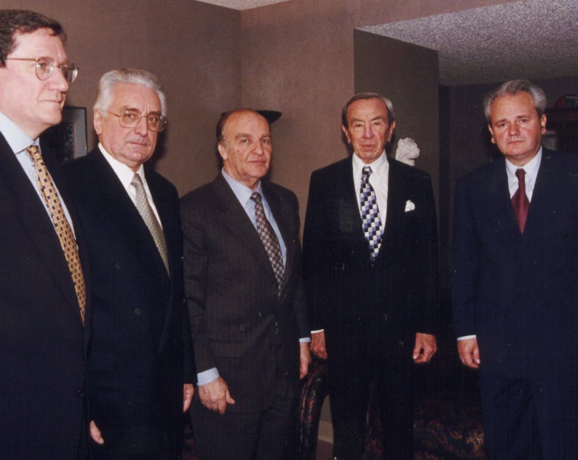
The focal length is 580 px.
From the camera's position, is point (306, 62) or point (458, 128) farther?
point (458, 128)

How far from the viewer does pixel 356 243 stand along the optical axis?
2.79 metres

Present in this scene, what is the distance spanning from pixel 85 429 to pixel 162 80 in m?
2.68

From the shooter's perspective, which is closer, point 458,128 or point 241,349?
point 241,349

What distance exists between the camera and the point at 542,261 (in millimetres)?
2456

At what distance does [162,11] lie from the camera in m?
3.85

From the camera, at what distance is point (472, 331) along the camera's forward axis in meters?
2.66

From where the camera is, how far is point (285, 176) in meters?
4.38

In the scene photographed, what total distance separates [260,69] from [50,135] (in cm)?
172

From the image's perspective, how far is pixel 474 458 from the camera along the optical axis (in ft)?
10.3

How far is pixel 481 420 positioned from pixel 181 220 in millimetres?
1959

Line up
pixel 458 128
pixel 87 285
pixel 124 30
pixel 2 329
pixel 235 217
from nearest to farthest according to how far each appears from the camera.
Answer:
pixel 2 329, pixel 87 285, pixel 235 217, pixel 124 30, pixel 458 128

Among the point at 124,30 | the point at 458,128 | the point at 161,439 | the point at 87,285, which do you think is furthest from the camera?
the point at 458,128

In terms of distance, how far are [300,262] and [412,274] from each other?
53 centimetres

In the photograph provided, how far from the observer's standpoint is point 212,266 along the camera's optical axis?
2488mm

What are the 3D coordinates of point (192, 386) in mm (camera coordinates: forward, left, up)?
(2447, 408, -656)

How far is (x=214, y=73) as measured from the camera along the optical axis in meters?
4.27

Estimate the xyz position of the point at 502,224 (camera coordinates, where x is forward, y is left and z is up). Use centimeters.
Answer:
(254, -91, 3)

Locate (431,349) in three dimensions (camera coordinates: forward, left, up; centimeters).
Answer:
(283, -68, -57)

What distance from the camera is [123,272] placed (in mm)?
1995

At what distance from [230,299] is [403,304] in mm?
839

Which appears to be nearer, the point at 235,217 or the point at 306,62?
the point at 235,217

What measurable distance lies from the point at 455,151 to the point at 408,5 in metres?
4.09
